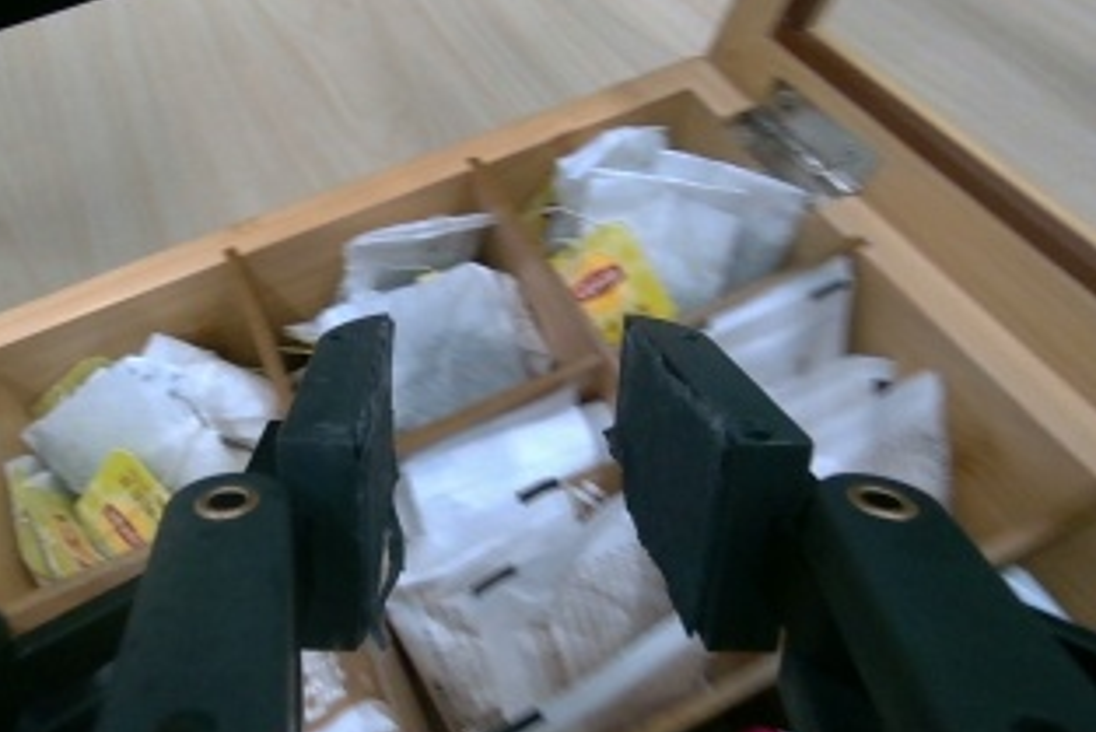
true width of the metal hinge (cm): 1.8
the metal hinge or the box nearer camera: box
